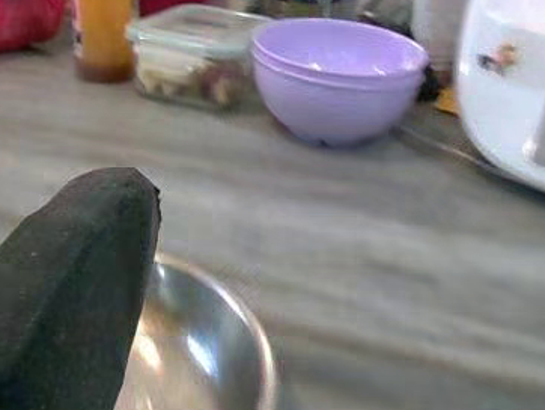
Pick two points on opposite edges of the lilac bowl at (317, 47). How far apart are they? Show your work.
Real span: about 14.0 cm
Opposite edges: (253, 40), (427, 59)
Span in the image = sqrt((427 - 253)^2 + (59 - 40)^2) = 175 px
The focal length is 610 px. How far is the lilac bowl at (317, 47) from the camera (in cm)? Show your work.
Distance from the camera = focal length * real span / span in the image = 610 * 14.0 / 175 = 48.8 cm
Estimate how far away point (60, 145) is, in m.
0.43
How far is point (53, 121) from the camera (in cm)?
47.0
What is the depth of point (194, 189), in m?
0.40
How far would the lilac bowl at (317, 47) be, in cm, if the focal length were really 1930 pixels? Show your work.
Distance from the camera = focal length * real span / span in the image = 1930 * 14.0 / 175 = 154.4 cm
